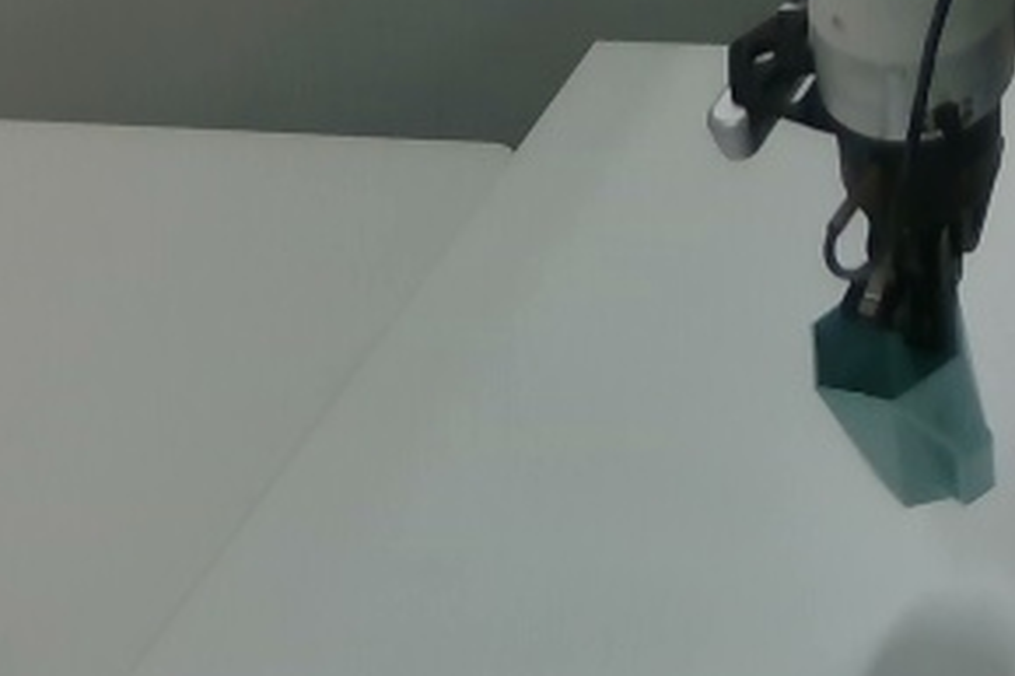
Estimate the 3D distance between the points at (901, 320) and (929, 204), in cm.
7.1
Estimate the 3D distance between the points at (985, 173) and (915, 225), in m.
0.042
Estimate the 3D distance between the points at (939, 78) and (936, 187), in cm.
7.2
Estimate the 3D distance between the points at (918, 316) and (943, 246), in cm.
4.2
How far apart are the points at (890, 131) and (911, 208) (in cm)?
5.6
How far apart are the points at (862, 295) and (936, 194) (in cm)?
6.4
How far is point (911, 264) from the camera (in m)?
1.024
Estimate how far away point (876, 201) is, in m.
0.990
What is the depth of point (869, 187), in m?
0.986
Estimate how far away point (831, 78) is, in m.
0.937
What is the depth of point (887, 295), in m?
1.026
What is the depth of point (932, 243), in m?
1.020
